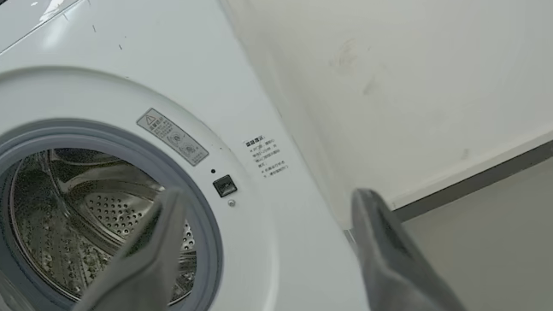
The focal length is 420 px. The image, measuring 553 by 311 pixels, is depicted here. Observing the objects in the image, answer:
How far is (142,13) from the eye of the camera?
424mm

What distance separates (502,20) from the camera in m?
0.998

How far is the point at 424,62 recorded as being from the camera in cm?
102.5

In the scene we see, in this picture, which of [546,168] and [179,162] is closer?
[179,162]

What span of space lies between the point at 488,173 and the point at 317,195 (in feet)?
2.588

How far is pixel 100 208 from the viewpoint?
0.916 meters

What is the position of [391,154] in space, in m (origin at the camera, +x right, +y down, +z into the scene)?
(0.290, -0.004, 1.090)

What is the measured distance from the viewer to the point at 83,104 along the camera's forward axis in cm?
46.9

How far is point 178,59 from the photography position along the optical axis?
1.425 ft

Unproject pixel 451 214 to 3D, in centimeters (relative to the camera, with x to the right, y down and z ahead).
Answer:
(44.0, 14.7, 107.8)

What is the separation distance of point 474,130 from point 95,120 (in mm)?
914

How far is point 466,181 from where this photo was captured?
1.101 metres

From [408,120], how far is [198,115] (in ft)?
2.428

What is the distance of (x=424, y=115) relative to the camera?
106.1cm

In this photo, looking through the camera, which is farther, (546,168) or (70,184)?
(546,168)

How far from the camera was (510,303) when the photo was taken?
760 millimetres

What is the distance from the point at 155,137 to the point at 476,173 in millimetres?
887

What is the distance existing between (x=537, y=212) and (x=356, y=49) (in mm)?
544

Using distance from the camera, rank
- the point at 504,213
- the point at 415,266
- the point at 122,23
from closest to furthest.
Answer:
1. the point at 415,266
2. the point at 122,23
3. the point at 504,213

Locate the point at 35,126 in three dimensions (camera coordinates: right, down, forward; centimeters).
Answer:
(-28.2, -3.4, 48.1)

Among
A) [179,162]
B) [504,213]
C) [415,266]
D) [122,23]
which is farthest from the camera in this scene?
[504,213]

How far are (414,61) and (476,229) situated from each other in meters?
0.419
